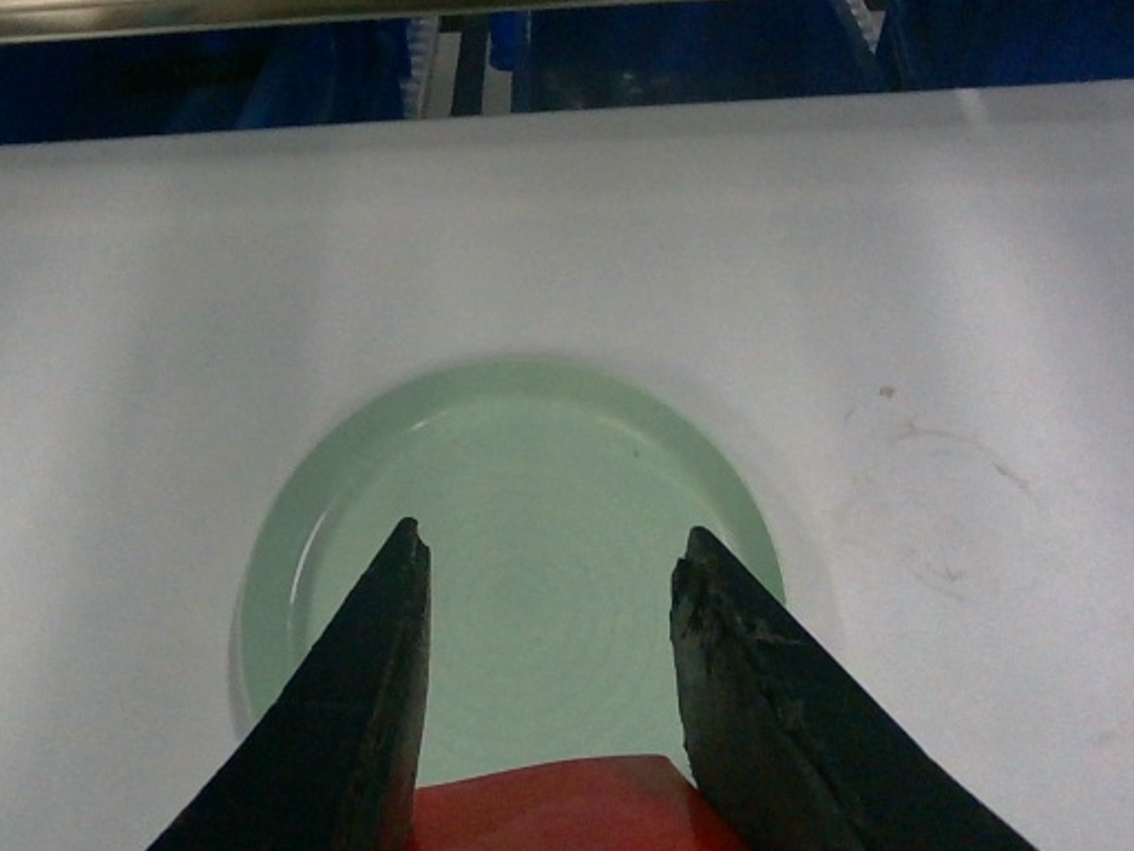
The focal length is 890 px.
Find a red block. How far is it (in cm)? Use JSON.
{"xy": [558, 810], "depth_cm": 8.0}
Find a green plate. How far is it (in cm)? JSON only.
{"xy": [511, 469], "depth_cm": 34.0}
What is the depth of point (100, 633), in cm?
32.2
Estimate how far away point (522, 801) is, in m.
0.081
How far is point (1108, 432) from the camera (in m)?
0.330
